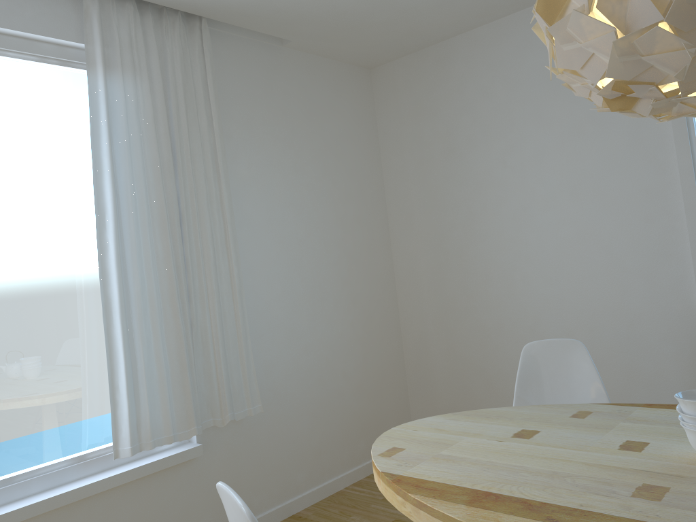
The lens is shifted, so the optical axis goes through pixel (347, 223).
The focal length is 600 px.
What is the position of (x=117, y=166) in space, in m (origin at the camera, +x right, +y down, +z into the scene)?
(-1.06, -0.26, 2.77)

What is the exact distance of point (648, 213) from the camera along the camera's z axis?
3118 millimetres

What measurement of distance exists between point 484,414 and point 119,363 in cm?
156

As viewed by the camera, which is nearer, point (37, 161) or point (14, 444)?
point (14, 444)

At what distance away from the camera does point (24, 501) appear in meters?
2.35

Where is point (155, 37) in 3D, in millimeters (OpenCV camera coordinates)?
(-956, -923, 2985)

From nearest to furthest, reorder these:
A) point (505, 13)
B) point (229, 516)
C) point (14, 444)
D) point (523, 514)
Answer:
point (229, 516) → point (523, 514) → point (14, 444) → point (505, 13)

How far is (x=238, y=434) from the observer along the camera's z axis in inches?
122

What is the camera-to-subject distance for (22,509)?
2290 mm

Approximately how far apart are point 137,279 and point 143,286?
4 centimetres

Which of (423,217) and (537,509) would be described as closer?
(537,509)

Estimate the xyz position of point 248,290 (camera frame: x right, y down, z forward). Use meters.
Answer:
(-0.54, 0.37, 3.28)

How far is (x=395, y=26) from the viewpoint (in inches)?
142

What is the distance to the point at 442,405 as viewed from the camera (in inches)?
157

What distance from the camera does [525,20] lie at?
3543 mm

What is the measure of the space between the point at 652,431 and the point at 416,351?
2.37 m

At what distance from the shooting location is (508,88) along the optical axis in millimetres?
3627

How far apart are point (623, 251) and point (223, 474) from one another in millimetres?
2376

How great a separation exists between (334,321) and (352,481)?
38.1 inches

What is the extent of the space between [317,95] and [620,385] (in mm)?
2464

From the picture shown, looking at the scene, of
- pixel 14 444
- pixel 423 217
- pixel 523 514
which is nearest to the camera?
pixel 523 514

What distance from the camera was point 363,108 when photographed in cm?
422

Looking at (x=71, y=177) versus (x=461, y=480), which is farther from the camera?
(x=71, y=177)
